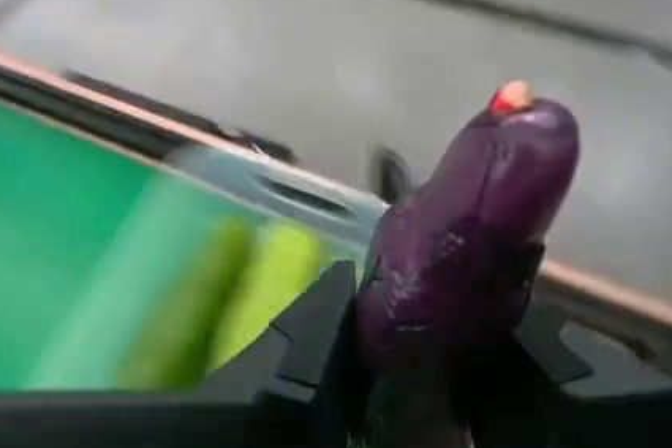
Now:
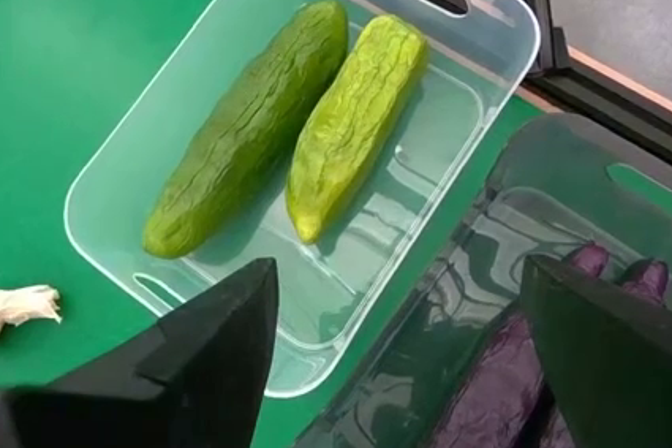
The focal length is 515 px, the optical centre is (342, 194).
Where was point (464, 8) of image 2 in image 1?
[351, 213]
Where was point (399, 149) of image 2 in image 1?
hidden
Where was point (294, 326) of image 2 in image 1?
out of view
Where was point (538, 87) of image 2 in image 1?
hidden
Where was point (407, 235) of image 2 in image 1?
hidden
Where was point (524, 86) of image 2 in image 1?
hidden
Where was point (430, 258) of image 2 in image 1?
hidden
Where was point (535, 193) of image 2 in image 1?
hidden
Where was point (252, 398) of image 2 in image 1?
on the gripper
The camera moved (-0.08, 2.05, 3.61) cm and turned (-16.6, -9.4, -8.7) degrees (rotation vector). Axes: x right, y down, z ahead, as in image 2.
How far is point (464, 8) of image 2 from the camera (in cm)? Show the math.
Same point in image 1: (351, 213)
Lens distortion: small
Corrected for the turn = (351, 213) rotated by (16.6, 9.4, 8.7) degrees = (447, 68)
Shift in y = 68 - 8 = 60 px
Pixels from centre = 68 - 194 = -126 px
Depth = (focal length * move down - pixels from centre * move ahead) / shift = (515 * 2.05 - (-126) * 3.61) / 60 = (1055.75 - (-454.86)) / 60 = 1510.61 / 60 = 25.2 cm
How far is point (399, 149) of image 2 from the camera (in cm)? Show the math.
Same point in image 1: hidden, so can't triangulate
Depth by eye ≈ 29.4 cm
